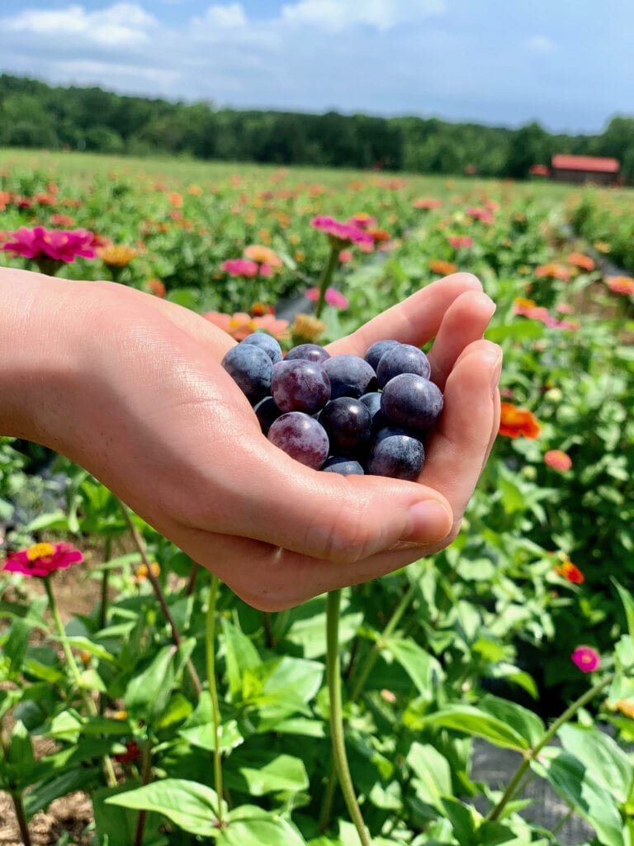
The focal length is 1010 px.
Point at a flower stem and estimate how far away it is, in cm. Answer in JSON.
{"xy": [215, 691], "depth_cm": 32.3}
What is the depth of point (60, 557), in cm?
41.2
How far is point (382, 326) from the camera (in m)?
0.373
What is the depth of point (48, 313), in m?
0.322
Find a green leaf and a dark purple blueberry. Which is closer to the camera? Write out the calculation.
Green leaf: at (175, 804), depth: about 34.2 cm
Dark purple blueberry: at (412, 401), depth: about 29.6 cm
Depths: 29.6 < 34.2
Answer: dark purple blueberry
